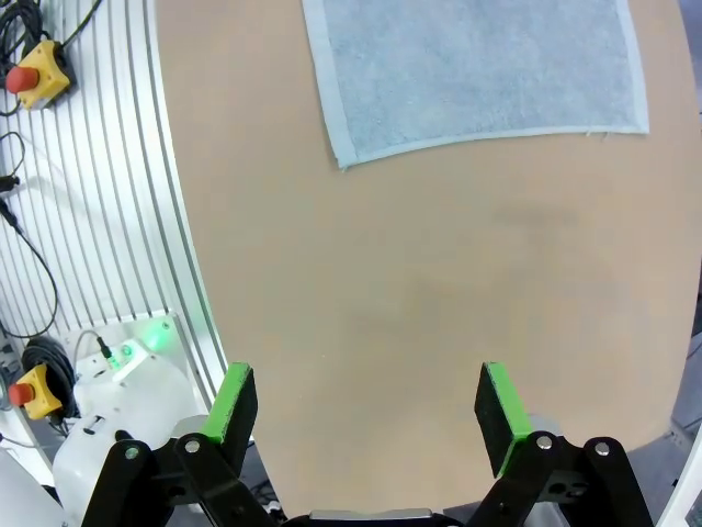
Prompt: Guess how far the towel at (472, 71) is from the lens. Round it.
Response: about 32 centimetres

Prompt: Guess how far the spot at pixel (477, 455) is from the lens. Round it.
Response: about 44 centimetres

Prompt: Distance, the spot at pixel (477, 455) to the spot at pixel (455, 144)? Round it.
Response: about 36 centimetres

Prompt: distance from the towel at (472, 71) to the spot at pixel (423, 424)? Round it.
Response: about 37 centimetres

